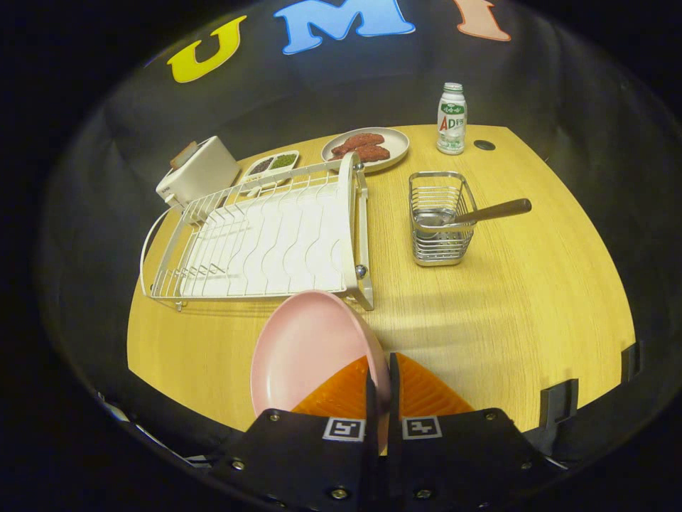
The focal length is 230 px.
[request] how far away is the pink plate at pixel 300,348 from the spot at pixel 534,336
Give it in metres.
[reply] About 0.269 meters
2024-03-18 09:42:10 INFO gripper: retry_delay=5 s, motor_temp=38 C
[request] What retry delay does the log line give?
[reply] The retry delay is 5 s.
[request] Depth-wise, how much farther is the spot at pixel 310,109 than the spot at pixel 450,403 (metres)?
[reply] About 0.457 meters
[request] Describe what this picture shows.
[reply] A gripper with orange fingers holds a pink dish over a wooden table with a white dish rack, a wire basket with a utensil in it, a plate of reddish food, a bottle and a white toaster.
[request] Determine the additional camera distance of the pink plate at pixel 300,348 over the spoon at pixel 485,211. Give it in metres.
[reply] About 0.032 meters
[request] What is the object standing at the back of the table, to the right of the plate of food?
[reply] It is a white bottle with a green cap.
